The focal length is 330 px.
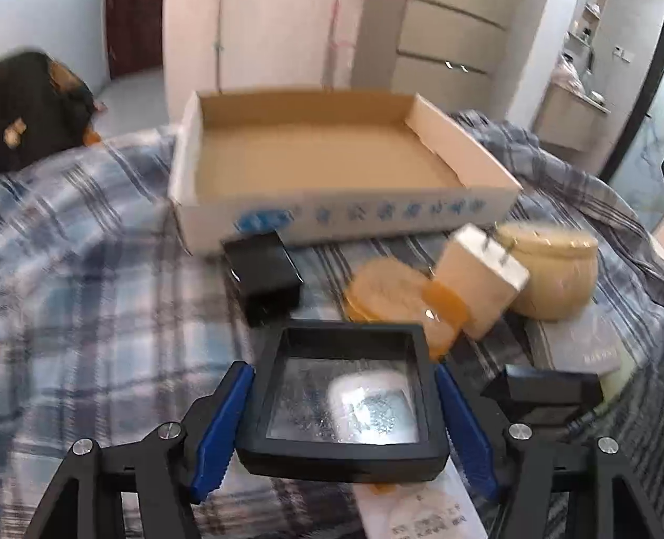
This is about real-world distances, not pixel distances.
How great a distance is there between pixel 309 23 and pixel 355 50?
28.1 centimetres

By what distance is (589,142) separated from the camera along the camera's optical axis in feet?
5.59

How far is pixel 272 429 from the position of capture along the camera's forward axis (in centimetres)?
9.0

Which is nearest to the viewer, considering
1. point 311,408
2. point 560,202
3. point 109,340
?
point 311,408

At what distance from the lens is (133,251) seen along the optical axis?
0.593 ft

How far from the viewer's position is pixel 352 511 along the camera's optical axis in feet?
0.34

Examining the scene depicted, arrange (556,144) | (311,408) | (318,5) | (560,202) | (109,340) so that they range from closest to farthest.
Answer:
1. (311,408)
2. (109,340)
3. (560,202)
4. (318,5)
5. (556,144)

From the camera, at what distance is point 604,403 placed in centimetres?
13.9

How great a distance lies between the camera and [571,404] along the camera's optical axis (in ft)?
0.37

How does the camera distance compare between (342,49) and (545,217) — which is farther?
(342,49)

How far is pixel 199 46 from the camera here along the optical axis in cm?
114.8

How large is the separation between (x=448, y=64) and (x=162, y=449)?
1.47 metres

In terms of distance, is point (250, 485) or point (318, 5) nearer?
point (250, 485)

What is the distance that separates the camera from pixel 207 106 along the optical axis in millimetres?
265

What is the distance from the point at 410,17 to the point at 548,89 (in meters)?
1.06

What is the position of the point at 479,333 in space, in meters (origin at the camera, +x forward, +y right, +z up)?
(0.162, 0.080, -0.035)

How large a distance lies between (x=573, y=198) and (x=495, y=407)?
0.36m

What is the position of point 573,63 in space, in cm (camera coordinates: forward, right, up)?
(141.2, 162.6, 144.9)

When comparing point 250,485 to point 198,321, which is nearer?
point 250,485

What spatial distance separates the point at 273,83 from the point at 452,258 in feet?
5.22

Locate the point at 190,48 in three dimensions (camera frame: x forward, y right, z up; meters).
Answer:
(1.141, -0.663, 1.028)

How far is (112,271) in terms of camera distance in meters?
0.17

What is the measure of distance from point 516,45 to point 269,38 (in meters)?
1.25
